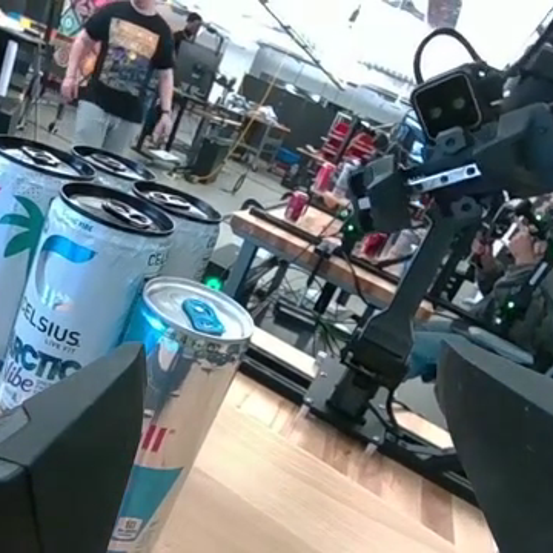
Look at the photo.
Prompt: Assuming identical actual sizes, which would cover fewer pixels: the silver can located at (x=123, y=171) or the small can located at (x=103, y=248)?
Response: the silver can

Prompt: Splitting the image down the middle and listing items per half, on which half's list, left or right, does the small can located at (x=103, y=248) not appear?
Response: right

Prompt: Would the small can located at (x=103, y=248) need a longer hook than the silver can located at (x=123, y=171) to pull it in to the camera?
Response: no

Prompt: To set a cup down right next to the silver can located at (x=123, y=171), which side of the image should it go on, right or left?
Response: left

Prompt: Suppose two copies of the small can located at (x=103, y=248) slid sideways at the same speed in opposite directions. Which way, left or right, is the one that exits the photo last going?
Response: right

